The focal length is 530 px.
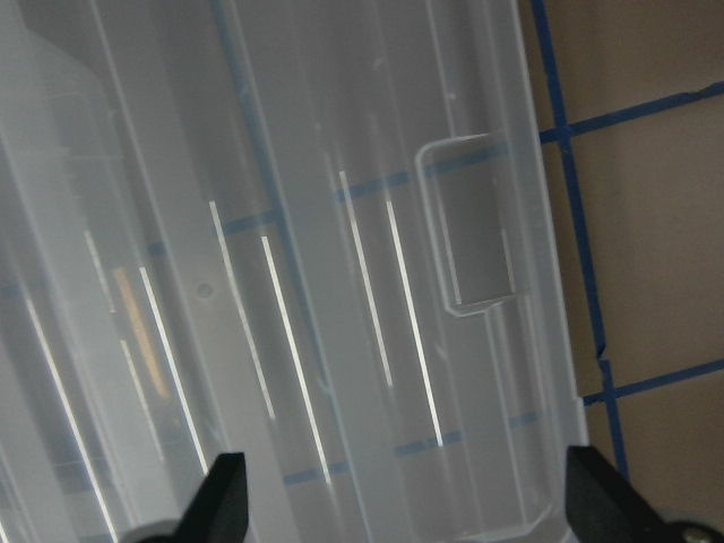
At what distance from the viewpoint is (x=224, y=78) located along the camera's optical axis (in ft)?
1.360

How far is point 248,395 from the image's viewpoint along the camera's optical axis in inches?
18.48

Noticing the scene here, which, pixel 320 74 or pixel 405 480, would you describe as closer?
pixel 320 74

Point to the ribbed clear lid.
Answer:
(341,226)

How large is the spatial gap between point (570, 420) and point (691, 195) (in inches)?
8.75

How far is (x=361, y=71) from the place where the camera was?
16.37 inches

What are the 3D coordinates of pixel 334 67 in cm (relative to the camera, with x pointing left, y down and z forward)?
(2.4, -16.1, 41.5)

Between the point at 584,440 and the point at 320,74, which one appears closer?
the point at 320,74

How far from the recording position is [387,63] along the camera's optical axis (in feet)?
1.361

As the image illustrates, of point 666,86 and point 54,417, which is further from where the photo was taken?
point 54,417

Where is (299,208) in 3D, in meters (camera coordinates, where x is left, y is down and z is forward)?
(0.054, -0.052, 0.437)

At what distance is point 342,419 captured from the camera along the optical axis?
0.477 m

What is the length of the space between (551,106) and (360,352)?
0.850 feet

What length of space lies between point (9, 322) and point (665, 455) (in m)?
0.603

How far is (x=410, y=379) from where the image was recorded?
18.50 inches

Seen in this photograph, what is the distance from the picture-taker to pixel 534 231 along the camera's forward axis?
445 millimetres

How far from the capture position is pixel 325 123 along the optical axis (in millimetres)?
423

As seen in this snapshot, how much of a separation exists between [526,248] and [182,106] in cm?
30.5
